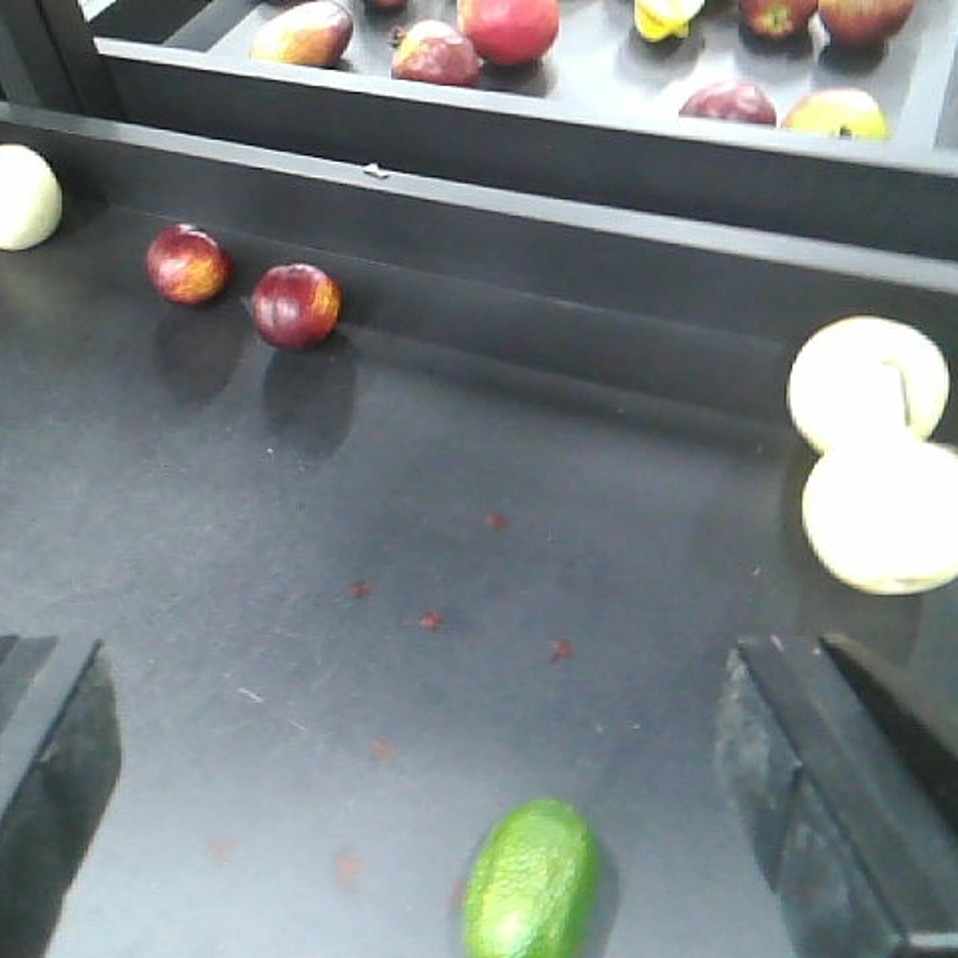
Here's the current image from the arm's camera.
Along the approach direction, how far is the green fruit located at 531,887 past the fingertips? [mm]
216 mm.
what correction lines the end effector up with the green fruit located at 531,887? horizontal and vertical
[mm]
50 mm right, 250 mm down.
